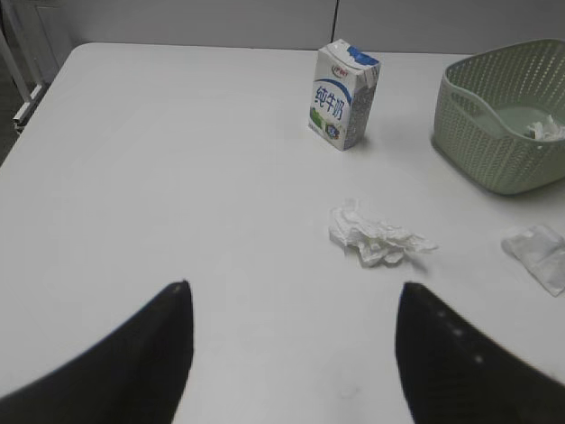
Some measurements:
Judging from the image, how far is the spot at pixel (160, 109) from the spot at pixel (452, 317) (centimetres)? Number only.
51.4

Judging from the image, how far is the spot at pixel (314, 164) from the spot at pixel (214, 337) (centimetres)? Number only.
22.6

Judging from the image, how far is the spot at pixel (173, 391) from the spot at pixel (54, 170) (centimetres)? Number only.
43.2

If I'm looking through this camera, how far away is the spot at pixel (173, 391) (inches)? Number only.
4.1

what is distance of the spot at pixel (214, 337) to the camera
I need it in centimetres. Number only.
35.3

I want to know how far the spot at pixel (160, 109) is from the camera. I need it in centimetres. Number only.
55.1

